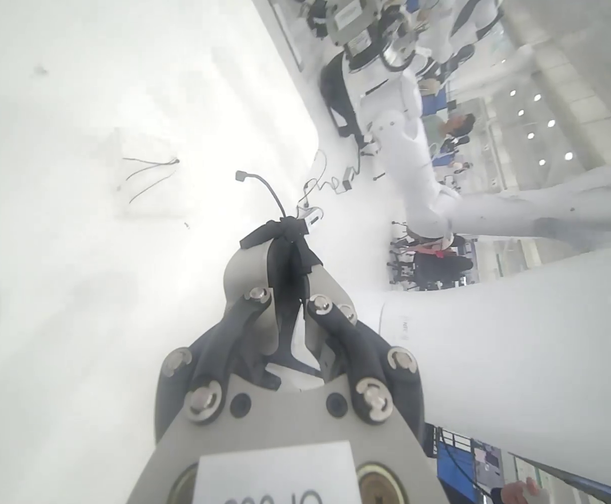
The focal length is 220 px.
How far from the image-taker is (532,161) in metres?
4.517

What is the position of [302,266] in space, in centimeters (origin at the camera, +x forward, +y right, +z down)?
(11.3, -0.2, 0.7)

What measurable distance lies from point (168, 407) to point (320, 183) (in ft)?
7.060

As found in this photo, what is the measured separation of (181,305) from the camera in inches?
12.69

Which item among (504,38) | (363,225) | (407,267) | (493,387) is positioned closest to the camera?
(493,387)

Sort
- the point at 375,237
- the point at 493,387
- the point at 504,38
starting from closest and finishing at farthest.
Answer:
the point at 493,387 → the point at 375,237 → the point at 504,38

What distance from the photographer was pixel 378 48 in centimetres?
32.4

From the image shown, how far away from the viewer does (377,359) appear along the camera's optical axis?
0.074 metres

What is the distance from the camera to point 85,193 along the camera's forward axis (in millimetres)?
237

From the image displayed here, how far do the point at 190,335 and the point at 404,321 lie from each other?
13.43 inches

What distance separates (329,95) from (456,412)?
251.9cm

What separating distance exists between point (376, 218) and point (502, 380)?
3.483 meters

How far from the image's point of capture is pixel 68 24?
229 mm

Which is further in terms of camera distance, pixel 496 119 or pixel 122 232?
pixel 496 119

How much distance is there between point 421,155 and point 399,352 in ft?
1.533

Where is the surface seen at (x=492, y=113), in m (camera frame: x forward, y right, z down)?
(4.934, 3.995, -2.994)

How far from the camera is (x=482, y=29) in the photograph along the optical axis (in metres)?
1.658

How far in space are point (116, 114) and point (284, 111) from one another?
1.294ft

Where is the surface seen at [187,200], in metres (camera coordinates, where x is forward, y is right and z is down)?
(0.336, -0.185, -0.081)

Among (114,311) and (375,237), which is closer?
(114,311)

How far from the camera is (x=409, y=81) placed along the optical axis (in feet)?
1.161

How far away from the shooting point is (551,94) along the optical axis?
4.490 m

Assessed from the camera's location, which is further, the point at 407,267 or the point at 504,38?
the point at 504,38
